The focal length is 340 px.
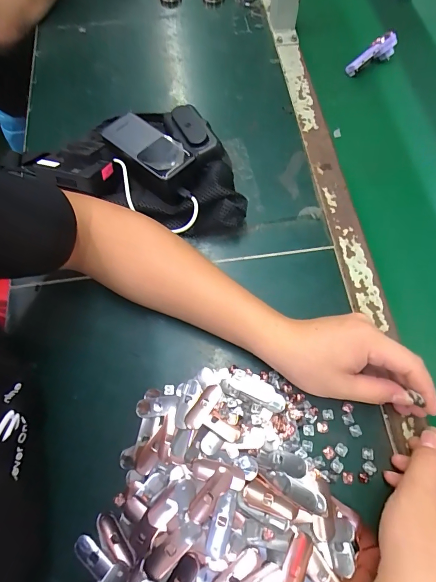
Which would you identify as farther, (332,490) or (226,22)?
(226,22)

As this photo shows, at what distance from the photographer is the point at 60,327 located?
0.394 meters

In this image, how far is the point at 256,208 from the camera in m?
0.438

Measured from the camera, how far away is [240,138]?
0.476 metres

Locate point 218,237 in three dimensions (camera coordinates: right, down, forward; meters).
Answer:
(0.000, -0.067, 0.424)

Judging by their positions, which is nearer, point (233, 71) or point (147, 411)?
point (147, 411)

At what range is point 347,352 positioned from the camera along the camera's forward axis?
0.974 ft

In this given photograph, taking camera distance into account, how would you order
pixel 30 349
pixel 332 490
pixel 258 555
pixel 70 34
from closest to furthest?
pixel 258 555 < pixel 332 490 < pixel 30 349 < pixel 70 34

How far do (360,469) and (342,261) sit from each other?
0.743ft

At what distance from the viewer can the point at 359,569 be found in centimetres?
29.4

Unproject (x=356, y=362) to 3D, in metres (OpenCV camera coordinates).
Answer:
(0.122, 0.063, 0.297)

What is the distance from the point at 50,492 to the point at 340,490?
0.915ft

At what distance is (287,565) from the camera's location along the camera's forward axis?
289 millimetres

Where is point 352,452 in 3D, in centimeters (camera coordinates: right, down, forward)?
(13.3, 15.9, 33.5)

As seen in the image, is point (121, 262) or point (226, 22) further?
point (226, 22)

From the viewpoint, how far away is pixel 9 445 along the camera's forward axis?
0.901 feet

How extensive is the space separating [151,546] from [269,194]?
1.331 feet

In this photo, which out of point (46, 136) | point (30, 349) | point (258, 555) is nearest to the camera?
point (258, 555)

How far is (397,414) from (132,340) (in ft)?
0.957

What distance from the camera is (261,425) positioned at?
0.339 metres

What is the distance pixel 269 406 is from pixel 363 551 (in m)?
0.144

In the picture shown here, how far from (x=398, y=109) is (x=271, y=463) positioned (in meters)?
0.537

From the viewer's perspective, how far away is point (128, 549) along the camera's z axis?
1.005ft
